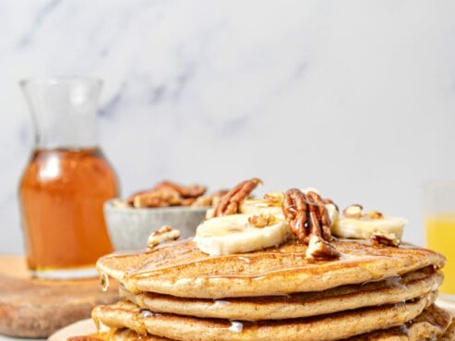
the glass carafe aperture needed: 5 centimeters
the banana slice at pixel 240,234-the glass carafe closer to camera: The banana slice
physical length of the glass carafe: 11 centimeters
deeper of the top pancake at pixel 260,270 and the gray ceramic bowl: The gray ceramic bowl
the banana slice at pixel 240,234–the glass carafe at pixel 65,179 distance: 25 centimeters
